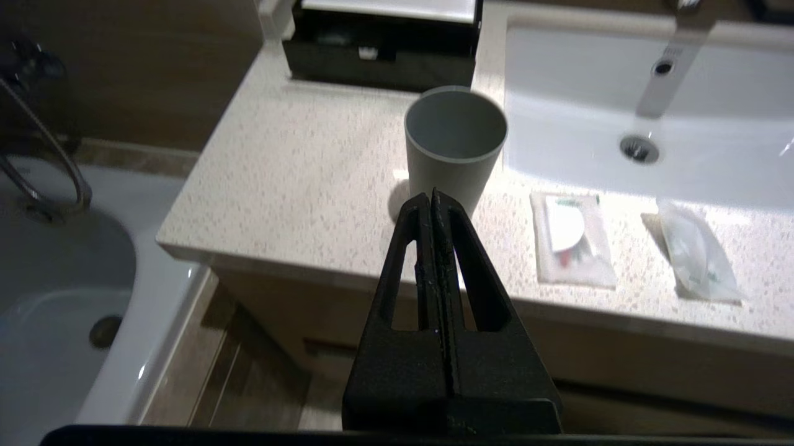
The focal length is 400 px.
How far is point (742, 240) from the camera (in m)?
0.365
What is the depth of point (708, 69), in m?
0.571
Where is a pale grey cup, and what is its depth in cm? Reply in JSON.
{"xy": [456, 122], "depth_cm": 32.9}
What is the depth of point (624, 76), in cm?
60.2
